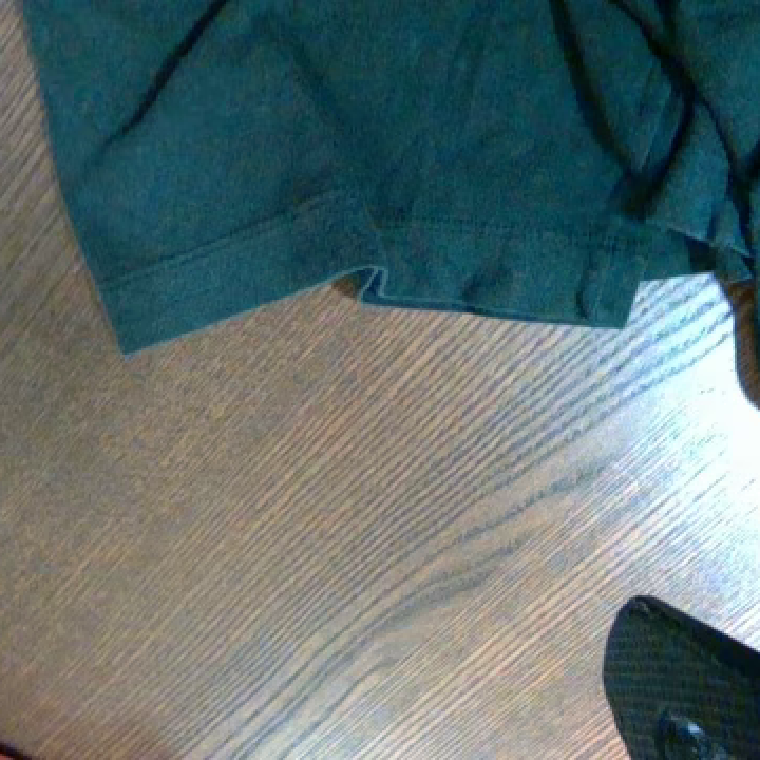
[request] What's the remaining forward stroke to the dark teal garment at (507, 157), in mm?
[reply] around 134mm
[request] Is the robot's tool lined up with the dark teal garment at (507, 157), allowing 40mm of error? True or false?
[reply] false
